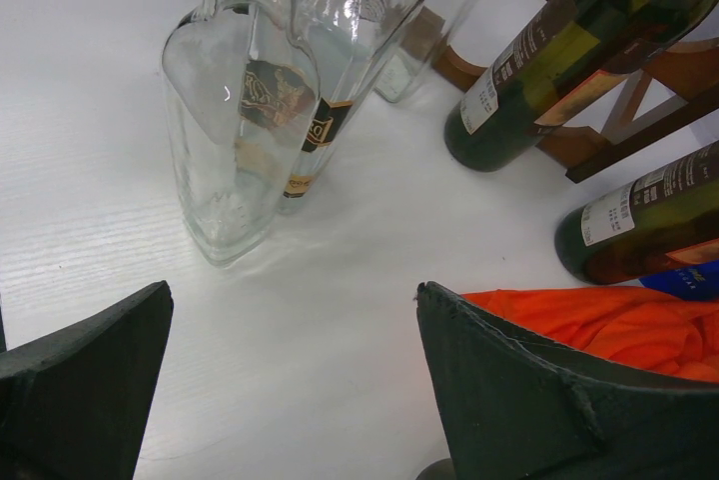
from the fingertips, is the orange cloth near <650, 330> under 6 in away
Yes or no?

no

Check whether the dark green wine bottle near <589, 40> sits less than 20 in away from the jaw tips. Yes or no?

yes

